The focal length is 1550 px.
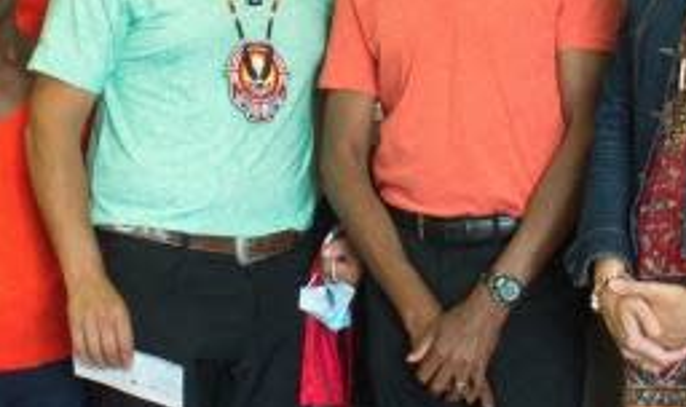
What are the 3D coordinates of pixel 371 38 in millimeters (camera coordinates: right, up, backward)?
(41, 241, -2260)

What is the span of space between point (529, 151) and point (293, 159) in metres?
0.37

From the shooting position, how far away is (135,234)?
2269mm

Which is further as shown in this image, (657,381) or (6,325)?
(6,325)

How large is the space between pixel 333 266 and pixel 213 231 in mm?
207

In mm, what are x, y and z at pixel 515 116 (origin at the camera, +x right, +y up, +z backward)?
(243, 123, -2179)

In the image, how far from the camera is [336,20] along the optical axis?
230cm

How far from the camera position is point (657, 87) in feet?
6.40

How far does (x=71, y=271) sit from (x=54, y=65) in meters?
0.30

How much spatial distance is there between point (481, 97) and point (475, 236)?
0.20 metres

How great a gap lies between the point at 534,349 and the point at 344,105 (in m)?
0.45

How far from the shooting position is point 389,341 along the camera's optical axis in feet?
7.55

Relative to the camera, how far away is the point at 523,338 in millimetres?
2208

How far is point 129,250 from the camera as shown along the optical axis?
227 centimetres

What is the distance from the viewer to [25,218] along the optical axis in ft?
7.66

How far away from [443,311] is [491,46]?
38cm

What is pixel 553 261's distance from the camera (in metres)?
2.21

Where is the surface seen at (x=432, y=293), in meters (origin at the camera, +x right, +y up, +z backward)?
(0.13, -0.13, -2.23)
